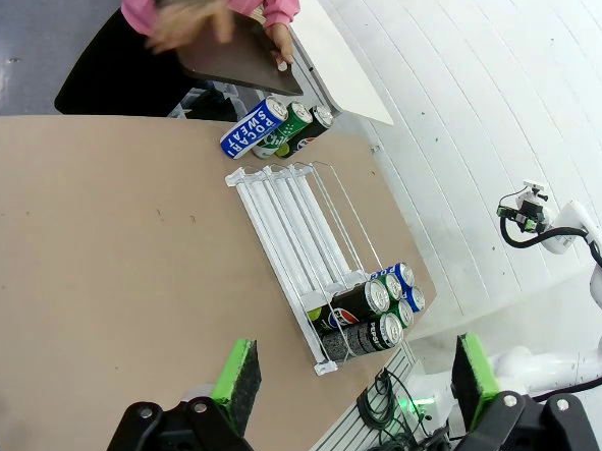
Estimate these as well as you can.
[request] how far away is pixel (446, 288) from pixel (522, 138)
Report lengths in m.
[reply] My estimate is 0.97 m.
[request] which is deeper the rack at (283, 211) or pixel (523, 56)
[reply] My answer is pixel (523, 56).
[request] Next: depth of pixel (323, 60) minus depth of pixel (161, 170). Report lengths in m.
[reply] Pixel (323, 60) is 0.75 m farther back.
[request] Is the distance from the camera to pixel (45, 371) smaller than the distance from the camera to pixel (522, 138)? Return a boolean.
[reply] True
[request] quick q: pixel (446, 288) under 1 m from the cam? Return a boolean.
[reply] False
